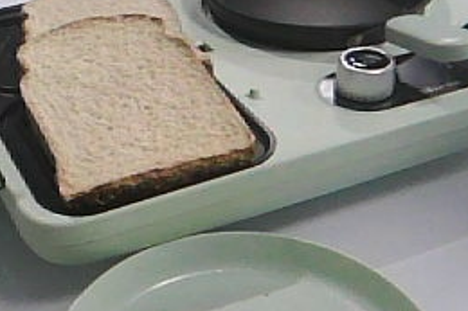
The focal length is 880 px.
i wonder if the bread near [134, 117] is wider than 7.6 centimeters
(A) Yes (B) No
(A)
Estimate the camera's range to the bread near [134, 117].
(A) 466 centimeters (B) 102 centimeters (C) 47 centimeters (D) 218 centimeters
(C)
